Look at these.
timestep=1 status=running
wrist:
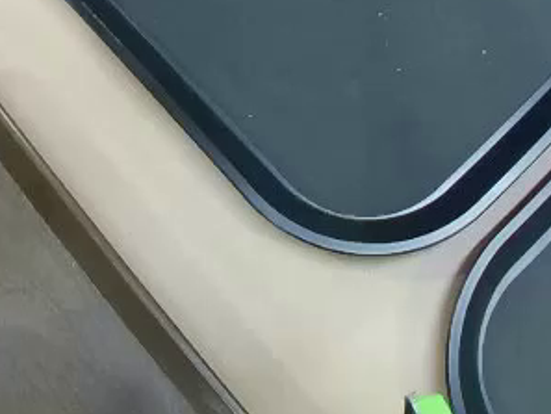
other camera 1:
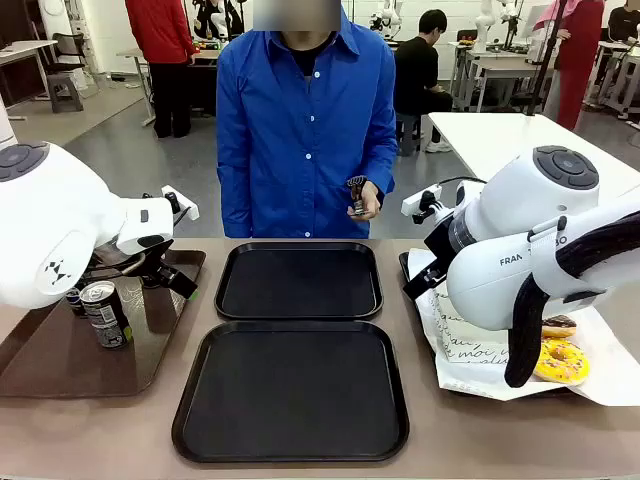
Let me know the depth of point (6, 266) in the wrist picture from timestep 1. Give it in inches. 9.6 inches.
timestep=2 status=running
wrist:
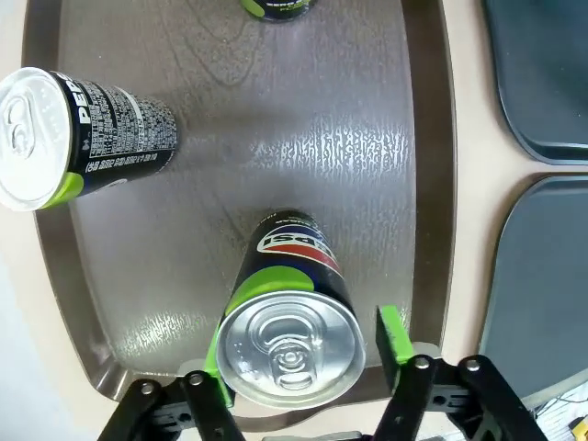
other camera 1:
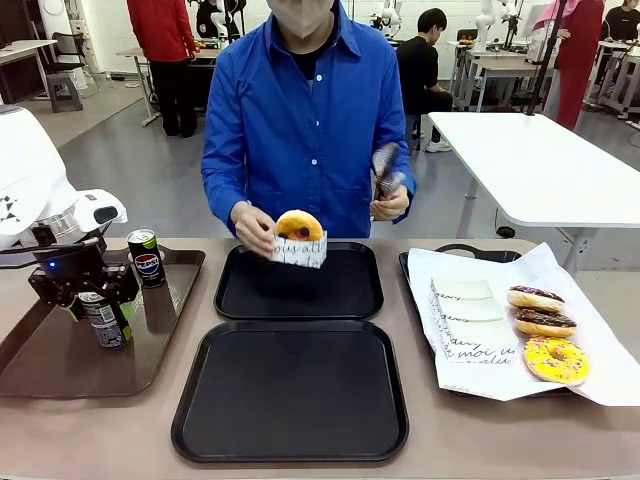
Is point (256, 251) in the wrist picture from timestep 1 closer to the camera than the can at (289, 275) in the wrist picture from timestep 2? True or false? False.
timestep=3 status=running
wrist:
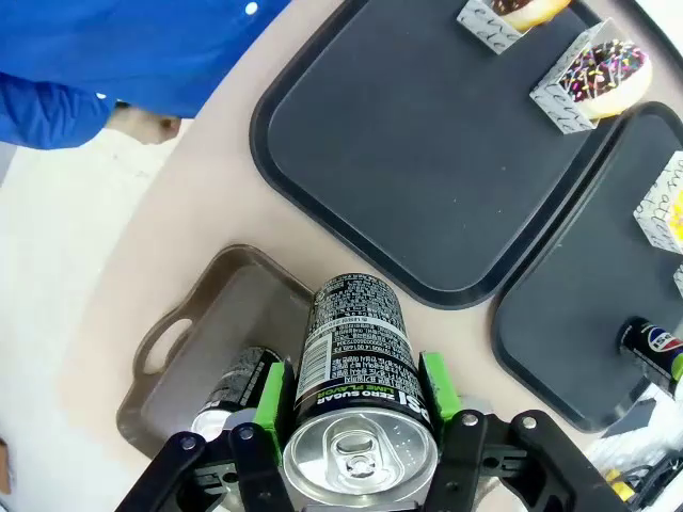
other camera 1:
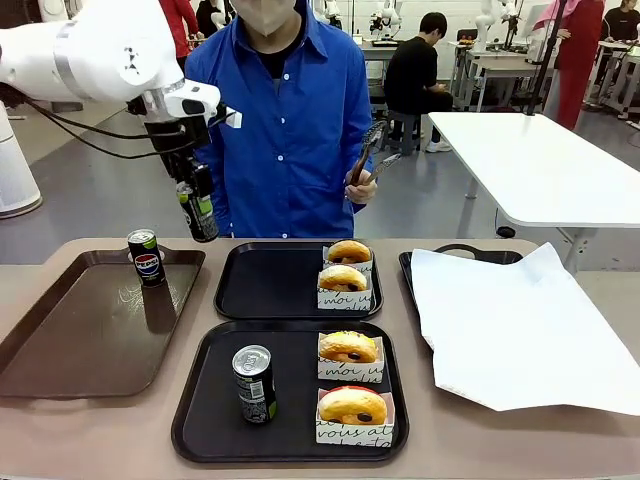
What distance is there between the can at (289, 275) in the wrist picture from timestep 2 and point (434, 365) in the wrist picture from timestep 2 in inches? 2.2 inches.
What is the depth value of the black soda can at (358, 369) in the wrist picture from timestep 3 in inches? 4.7 inches.
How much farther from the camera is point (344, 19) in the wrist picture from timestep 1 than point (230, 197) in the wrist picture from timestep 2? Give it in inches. 1.7 inches.
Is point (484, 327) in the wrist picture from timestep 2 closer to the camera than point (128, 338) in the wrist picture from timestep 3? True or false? True.
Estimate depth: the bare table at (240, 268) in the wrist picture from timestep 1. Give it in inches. 9.6 inches.
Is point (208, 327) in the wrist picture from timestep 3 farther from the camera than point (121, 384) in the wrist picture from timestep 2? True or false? True.
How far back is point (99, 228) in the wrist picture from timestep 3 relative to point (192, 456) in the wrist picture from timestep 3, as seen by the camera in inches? 42.0 inches.
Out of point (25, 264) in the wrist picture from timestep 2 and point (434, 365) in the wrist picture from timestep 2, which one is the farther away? Point (25, 264) in the wrist picture from timestep 2.
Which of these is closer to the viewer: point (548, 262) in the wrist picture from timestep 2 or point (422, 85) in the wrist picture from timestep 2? Point (422, 85) in the wrist picture from timestep 2.
